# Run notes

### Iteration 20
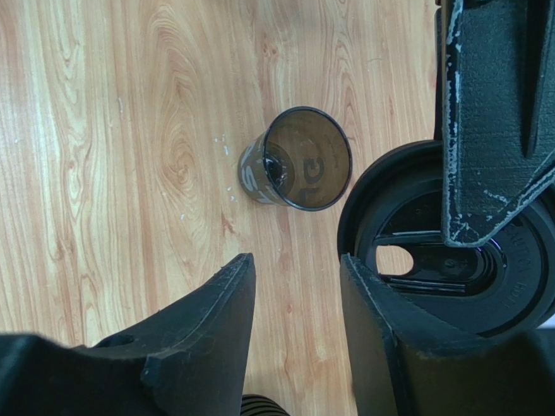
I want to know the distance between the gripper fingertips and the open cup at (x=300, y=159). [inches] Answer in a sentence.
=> The open cup at (x=300, y=159) is 11.0 inches away.

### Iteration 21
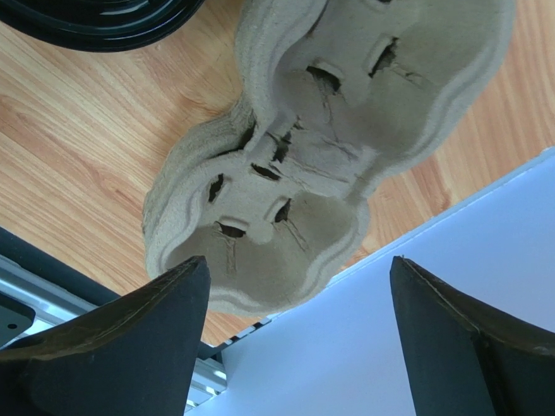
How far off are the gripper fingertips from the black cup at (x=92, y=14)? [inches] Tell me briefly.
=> Around 4.3 inches to the black cup at (x=92, y=14).
